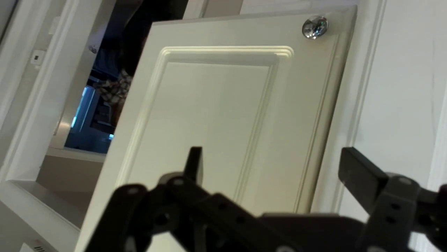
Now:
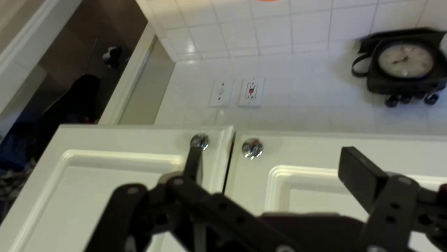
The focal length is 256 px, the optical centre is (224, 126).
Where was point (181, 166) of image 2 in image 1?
[289, 59]
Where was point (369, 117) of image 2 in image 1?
out of view
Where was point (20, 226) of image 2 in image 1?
[137, 117]
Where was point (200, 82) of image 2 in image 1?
out of view
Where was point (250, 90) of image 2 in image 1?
out of view
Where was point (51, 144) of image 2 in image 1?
[148, 42]
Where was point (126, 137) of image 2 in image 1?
[224, 29]
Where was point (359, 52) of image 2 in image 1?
out of view
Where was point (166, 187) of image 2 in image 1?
on the gripper
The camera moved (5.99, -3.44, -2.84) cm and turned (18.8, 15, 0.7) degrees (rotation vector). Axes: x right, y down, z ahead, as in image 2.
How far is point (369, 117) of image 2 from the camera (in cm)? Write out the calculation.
In image 1: out of view, so can't triangulate
Depth ~ 68.7 cm
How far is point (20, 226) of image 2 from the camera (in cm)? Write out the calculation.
In image 1: (137, 117)
Lens distortion: small
With the camera's turn undone = (137, 117) rotated by (-18.8, -15, -0.7) degrees = (46, 211)
Disparity in x = 46 - 20 = 26 px
Pixels from centre = 46 - 224 = -178 px
Depth = (focal length * move right - pixels from centre * move ahead) / disparity = (256 * 5.99 - (-178) * (-2.84)) / 26 = (1533.44 - 505.52) / 26 = 1027.92 / 26 = 39.5 cm
